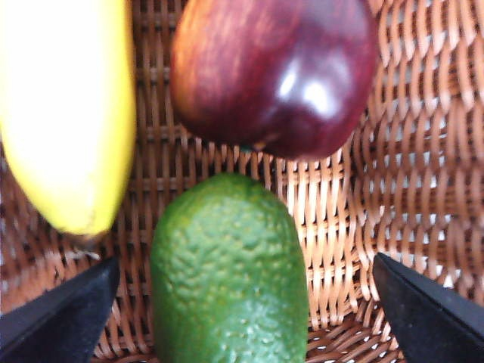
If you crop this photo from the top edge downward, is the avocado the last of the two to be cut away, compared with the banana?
Yes
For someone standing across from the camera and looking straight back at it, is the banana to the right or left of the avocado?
Right
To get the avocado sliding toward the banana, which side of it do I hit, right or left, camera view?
Right
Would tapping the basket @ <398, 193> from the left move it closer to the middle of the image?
No
